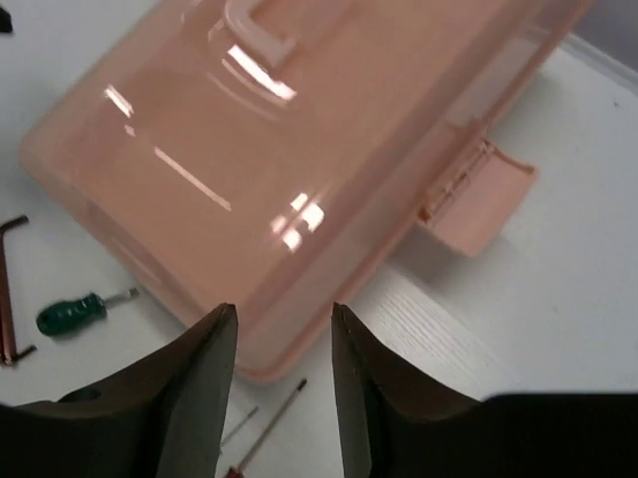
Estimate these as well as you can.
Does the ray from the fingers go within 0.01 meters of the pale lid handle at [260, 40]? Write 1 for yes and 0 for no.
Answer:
0
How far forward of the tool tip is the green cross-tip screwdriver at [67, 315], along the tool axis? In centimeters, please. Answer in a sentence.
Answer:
The forward distance from the fingertips along the gripper's axis to the green cross-tip screwdriver at [67, 315] is 15.3 centimeters.
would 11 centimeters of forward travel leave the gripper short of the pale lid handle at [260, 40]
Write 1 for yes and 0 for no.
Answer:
1
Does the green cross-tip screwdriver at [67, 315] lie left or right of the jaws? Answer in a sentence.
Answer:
For alignment with the green cross-tip screwdriver at [67, 315], the direction of travel is left.
